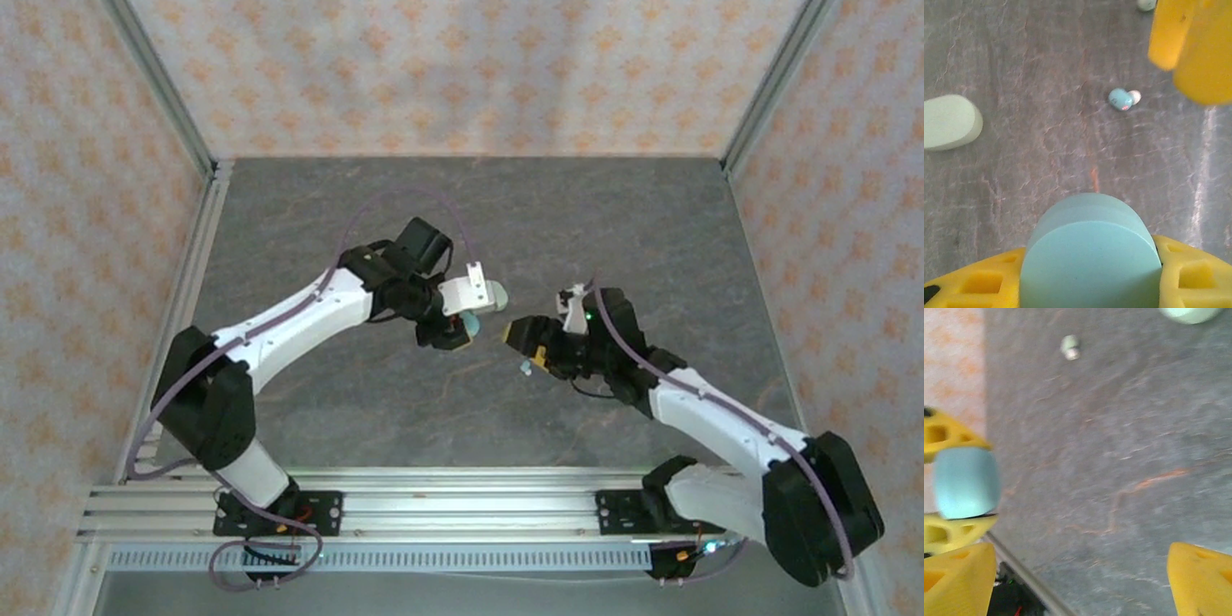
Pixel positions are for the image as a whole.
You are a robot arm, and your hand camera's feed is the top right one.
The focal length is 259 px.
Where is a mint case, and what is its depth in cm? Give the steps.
Location: (943, 122)
Opposite edges: (935, 98), (950, 149)
Apparent size = sqrt((950 - 935)**2 + (149 - 98)**2) = 53 px
Actual size ~ 4.3 cm
Depth = focal length * actual size / apparent size = 259 * 4.3 / 53 = 21.0 cm
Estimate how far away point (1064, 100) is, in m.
0.235
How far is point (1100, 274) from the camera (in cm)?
6.5
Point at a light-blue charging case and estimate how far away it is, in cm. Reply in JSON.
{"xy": [1091, 263], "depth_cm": 6.5}
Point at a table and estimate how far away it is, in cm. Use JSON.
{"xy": [1042, 59], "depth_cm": 24.0}
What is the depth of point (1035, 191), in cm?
22.5
